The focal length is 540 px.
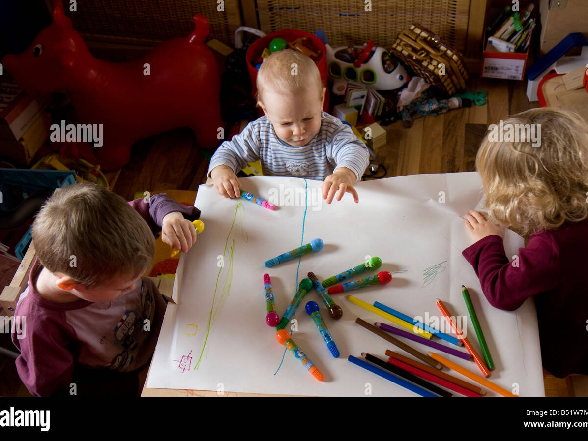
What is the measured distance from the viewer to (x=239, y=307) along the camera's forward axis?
955mm

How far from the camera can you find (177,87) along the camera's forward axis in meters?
1.93

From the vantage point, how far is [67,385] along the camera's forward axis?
1.02 m

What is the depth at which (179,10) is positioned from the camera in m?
2.23

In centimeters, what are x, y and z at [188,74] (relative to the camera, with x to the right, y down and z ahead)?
(-38, -52, 192)

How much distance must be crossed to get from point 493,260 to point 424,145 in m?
1.17

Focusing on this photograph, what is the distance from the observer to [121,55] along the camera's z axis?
243cm

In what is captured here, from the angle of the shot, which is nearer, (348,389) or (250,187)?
(348,389)

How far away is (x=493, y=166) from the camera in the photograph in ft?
3.07

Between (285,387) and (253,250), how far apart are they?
293 mm

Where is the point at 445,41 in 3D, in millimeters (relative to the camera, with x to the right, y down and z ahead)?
(610, -720, 2163)

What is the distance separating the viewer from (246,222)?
1.10m

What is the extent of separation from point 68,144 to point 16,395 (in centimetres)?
95

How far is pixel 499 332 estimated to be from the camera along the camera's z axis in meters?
0.88

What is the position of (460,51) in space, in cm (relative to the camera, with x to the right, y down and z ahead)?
(68, -69, 220)

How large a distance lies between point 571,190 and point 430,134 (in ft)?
4.02

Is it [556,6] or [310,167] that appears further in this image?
[556,6]

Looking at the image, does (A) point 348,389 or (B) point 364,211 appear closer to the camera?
(A) point 348,389

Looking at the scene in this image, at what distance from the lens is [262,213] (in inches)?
43.8

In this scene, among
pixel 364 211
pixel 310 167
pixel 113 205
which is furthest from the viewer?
pixel 310 167

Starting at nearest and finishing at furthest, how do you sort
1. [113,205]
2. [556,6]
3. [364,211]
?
[113,205] < [364,211] < [556,6]

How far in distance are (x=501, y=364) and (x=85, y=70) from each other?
1.59 m

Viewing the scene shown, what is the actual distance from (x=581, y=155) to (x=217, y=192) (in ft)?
2.29
